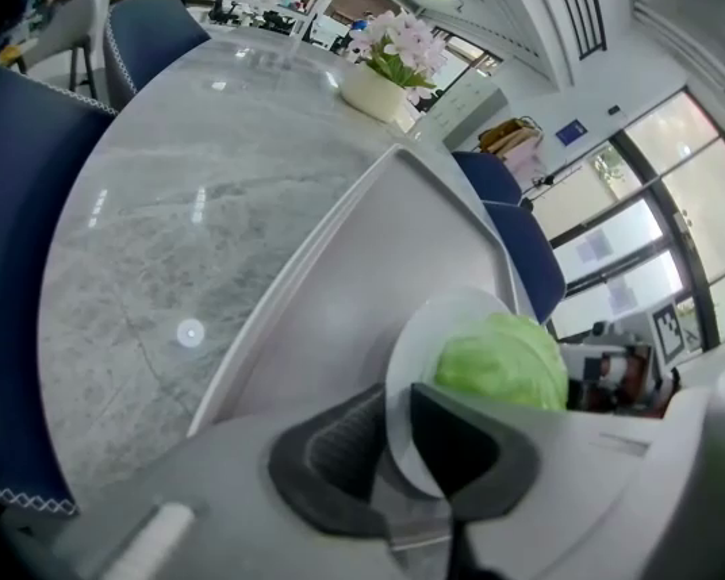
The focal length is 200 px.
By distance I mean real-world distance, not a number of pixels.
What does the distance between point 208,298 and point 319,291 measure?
67 millimetres

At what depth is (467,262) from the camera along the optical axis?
25.1 cm

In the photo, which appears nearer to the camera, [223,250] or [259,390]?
[259,390]

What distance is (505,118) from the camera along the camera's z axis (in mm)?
2350

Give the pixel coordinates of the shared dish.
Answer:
(415,346)

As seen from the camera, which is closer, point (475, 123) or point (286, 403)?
point (286, 403)

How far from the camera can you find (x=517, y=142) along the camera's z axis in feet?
6.516

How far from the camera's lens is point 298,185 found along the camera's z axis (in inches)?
6.72

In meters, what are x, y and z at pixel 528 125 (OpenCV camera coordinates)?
(2.299, -2.421, 1.835)

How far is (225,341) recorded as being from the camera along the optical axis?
0.335ft

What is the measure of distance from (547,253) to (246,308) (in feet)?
2.126

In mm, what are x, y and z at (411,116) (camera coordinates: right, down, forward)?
(135, -533, 497)

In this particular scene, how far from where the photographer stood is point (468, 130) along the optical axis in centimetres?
279.9

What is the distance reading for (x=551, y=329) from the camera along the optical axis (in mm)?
2630

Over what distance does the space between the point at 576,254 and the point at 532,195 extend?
1231 mm

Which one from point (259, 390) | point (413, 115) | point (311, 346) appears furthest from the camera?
point (413, 115)

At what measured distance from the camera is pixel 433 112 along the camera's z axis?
2.962 m

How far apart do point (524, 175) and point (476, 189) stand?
288.9 centimetres
